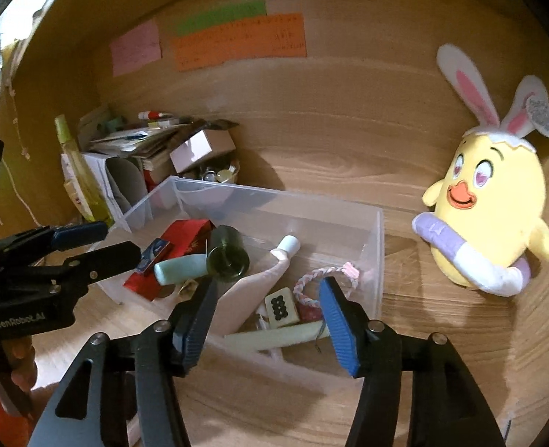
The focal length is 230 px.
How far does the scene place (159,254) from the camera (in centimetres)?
21.6

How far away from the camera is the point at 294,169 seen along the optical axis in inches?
13.36

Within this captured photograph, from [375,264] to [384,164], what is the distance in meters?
0.188

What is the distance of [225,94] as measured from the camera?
0.967ft

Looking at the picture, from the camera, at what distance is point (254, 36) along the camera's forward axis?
22.5 centimetres

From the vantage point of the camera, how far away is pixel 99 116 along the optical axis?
0.329 m

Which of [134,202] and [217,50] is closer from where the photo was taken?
[217,50]

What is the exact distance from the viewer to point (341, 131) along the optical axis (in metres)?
0.279

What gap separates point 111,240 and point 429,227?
1.072 ft

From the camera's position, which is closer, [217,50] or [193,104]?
[217,50]

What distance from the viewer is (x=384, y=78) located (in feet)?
0.697

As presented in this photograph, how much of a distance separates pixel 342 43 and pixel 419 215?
227 mm

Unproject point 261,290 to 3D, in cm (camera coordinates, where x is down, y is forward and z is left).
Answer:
(6.1, 20.2, 1.2)

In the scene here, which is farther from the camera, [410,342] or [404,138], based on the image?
[404,138]

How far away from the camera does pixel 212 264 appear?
0.651 ft

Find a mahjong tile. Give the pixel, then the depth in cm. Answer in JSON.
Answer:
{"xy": [279, 307], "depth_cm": 18.6}

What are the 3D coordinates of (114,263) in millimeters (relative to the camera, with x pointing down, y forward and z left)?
(24, 112, 97)

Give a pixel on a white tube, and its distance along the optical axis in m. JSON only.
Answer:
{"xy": [266, 272], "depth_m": 0.219}

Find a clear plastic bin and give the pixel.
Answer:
(377, 239)

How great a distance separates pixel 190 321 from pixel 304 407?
0.135 meters

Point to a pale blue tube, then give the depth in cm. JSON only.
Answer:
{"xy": [181, 269], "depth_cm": 19.8}

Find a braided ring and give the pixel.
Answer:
(322,274)

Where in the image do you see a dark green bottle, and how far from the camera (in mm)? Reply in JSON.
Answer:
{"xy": [229, 256], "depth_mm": 201}
